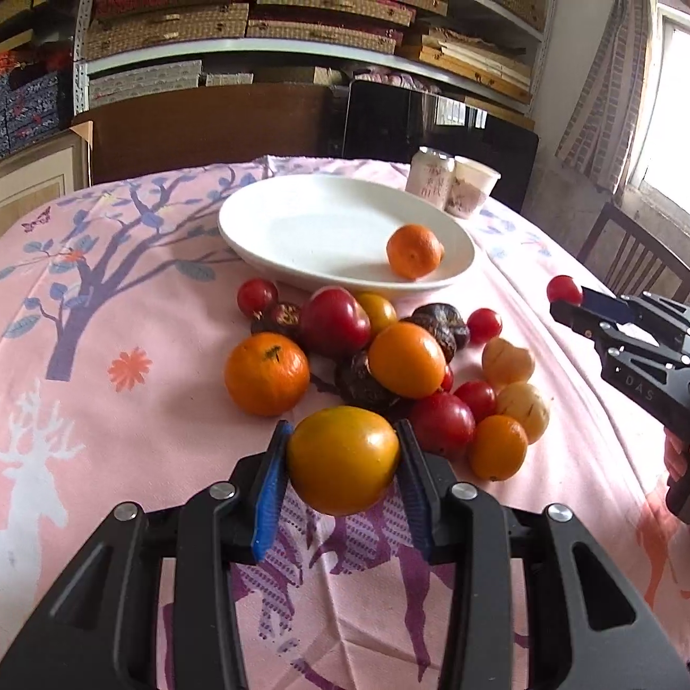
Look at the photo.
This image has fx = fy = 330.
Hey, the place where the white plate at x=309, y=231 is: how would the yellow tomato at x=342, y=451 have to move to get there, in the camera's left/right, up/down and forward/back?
left by 1.3 in, up by 6.1 in, forward by 9.2 in
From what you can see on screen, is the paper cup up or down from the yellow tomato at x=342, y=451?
up
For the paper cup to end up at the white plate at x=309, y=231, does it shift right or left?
left
